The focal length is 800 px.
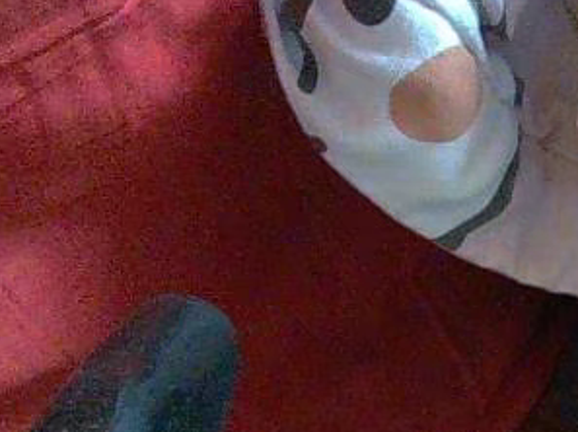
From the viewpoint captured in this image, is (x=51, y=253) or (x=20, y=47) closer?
(x=20, y=47)

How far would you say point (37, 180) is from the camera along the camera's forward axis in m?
0.196

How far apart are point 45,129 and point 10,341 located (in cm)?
6.1

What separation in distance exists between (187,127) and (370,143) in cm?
4.9

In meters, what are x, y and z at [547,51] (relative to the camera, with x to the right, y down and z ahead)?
(0.068, -0.044, 0.203)

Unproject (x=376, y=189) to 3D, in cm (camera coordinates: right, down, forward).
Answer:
(2.3, -0.7, 20.6)

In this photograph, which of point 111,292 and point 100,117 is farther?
point 111,292

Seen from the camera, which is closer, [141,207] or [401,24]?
[401,24]

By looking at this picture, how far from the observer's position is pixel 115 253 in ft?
0.730

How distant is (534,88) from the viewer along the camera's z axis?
0.204m

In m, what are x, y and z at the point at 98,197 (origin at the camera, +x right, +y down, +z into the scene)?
(-0.048, -0.004, 0.209)

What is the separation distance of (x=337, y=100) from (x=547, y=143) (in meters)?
0.058

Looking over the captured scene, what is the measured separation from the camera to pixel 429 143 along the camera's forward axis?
0.649 ft

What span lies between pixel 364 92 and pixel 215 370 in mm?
117

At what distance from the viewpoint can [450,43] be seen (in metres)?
0.190

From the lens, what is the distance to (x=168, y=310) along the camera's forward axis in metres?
0.096

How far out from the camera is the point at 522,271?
23.3cm

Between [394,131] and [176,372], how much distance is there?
0.419 feet

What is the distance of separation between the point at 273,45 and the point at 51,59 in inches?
2.03

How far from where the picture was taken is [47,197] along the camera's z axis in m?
0.201

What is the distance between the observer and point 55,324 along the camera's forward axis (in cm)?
22.0
